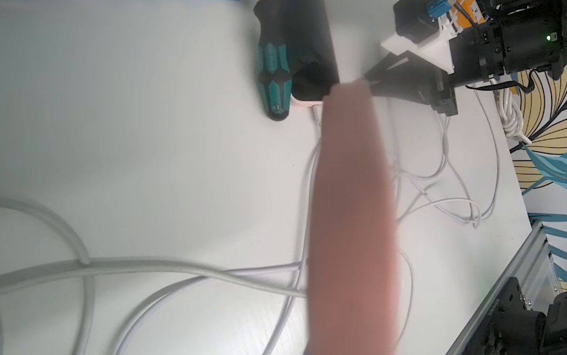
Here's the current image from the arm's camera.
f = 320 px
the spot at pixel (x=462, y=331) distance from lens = 16.9 inches.
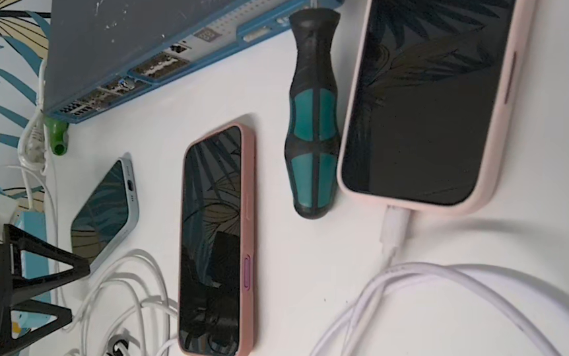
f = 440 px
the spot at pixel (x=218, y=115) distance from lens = 13.6 inches.
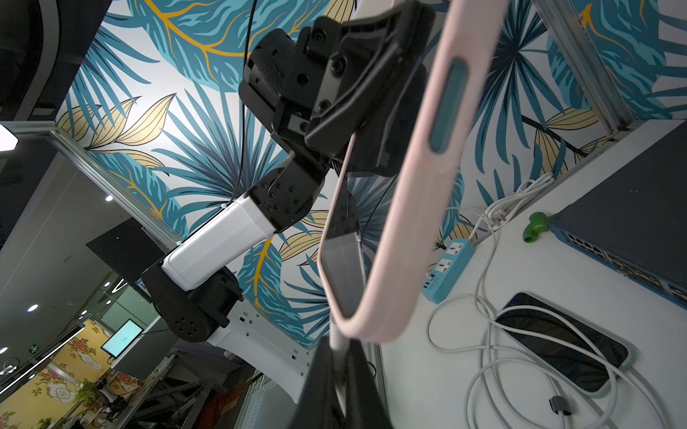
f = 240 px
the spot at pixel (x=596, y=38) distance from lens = 18.8 inches.
